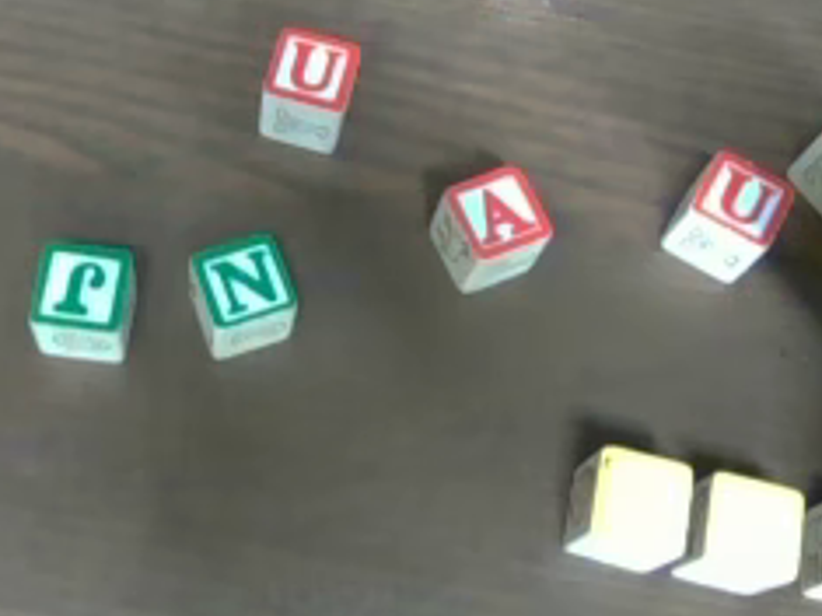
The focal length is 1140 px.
Which way should a virtual pan shift the view, left or right, so that the green-lettered cube at (89, 278) drifts toward the centre? Answer: Left
After mirroring the image left-to-right, is the green-lettered cube at (89, 278) on the right or left side? Answer: Right
